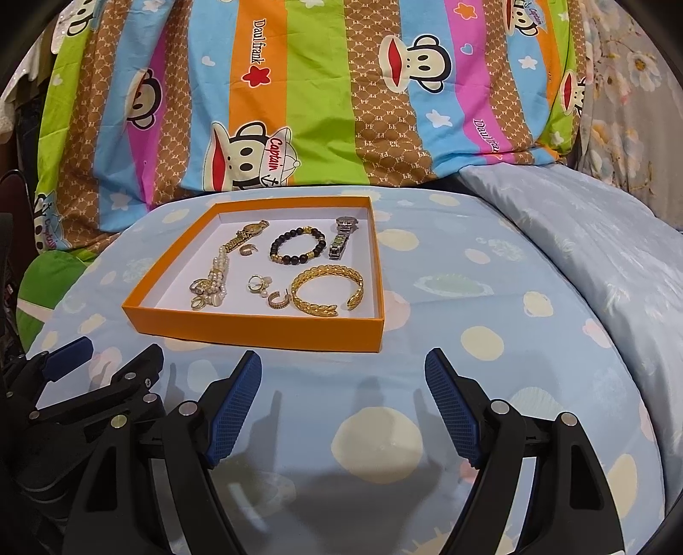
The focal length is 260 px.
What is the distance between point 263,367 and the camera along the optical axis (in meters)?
0.16

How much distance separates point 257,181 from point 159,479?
509mm

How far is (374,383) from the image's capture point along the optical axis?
0.504 feet

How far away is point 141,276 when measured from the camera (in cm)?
24.5

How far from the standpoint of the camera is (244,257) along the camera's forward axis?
0.26 metres

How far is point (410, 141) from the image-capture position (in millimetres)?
494

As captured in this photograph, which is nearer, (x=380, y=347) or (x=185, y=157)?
(x=380, y=347)

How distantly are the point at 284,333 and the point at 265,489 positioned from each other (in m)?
0.10

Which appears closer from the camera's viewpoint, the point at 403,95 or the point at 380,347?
the point at 380,347

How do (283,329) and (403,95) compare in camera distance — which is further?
(403,95)

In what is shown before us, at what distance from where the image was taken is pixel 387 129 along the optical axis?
0.49 metres

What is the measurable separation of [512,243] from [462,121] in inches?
16.29

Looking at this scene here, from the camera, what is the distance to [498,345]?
0.17 m

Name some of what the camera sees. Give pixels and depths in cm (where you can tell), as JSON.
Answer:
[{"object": "gold bangle", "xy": [328, 289]}, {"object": "orange tray", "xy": [256, 326], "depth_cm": 15.9}, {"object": "pale blue pillow", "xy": [598, 239]}]

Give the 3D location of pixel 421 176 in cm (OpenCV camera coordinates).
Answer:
(15.3, -21.6, 47.1)

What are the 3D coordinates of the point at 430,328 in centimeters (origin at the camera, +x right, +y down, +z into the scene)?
(6.4, 3.0, 18.7)

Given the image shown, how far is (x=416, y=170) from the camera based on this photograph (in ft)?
1.54

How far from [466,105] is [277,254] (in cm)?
61.9
